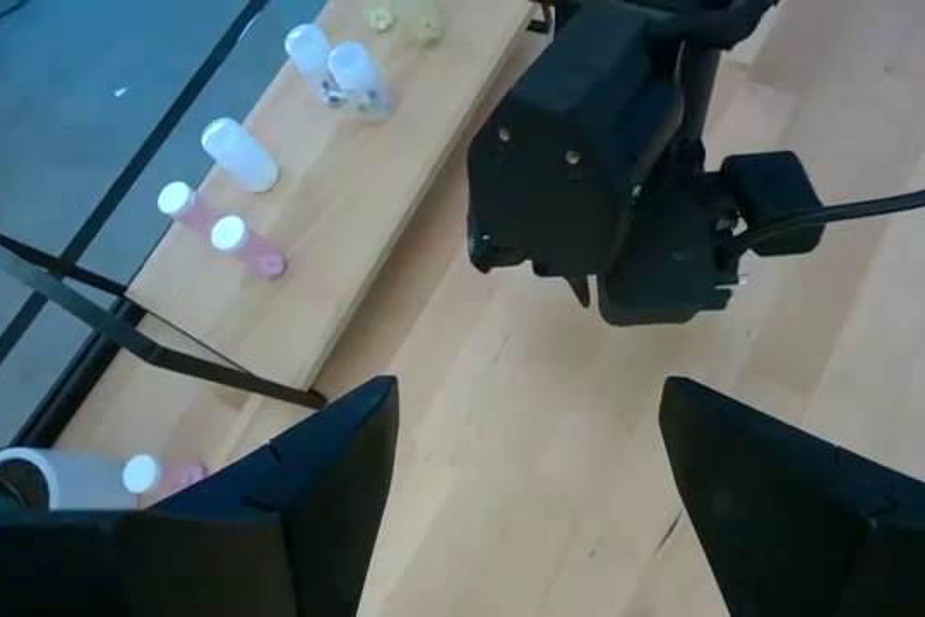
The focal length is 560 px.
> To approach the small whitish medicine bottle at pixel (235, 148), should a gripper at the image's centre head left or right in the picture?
left
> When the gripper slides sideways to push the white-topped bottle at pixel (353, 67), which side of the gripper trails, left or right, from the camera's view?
right
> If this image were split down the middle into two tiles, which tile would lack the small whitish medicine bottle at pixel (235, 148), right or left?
right
